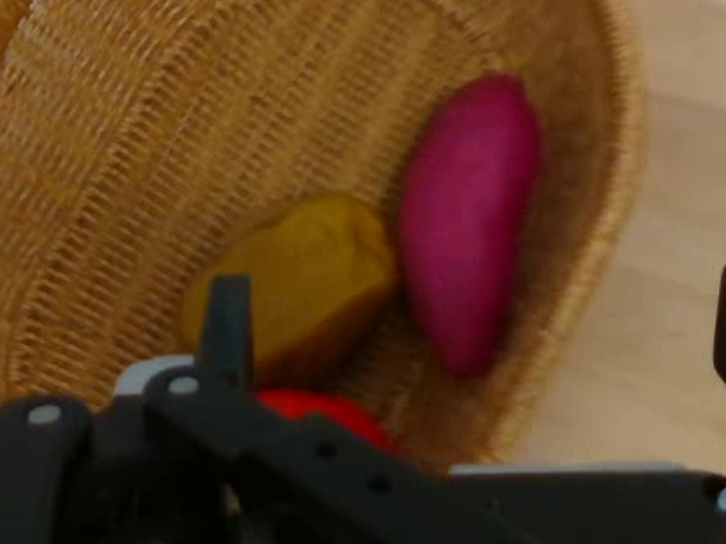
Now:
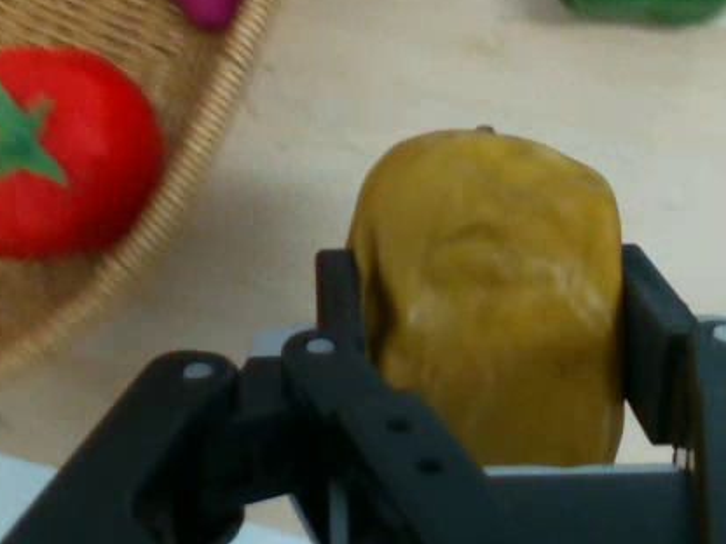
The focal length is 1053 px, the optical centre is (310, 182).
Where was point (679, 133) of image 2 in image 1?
out of view
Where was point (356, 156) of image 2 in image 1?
hidden
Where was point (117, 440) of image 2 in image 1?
on the gripper
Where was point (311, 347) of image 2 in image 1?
on the gripper
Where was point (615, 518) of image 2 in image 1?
on the gripper
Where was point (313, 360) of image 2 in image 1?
on the gripper
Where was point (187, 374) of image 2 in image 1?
on the gripper
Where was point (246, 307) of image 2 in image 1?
out of view
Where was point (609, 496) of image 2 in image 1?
on the gripper
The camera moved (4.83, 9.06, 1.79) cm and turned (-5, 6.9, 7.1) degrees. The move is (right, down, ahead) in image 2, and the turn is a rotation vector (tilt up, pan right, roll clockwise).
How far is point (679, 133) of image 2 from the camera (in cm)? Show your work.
Match in image 1: out of view, so can't triangulate
Depth by eye ≈ 38.2 cm
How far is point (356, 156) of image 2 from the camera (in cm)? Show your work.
Match in image 1: hidden, so can't triangulate
Depth by eye ≈ 39.8 cm
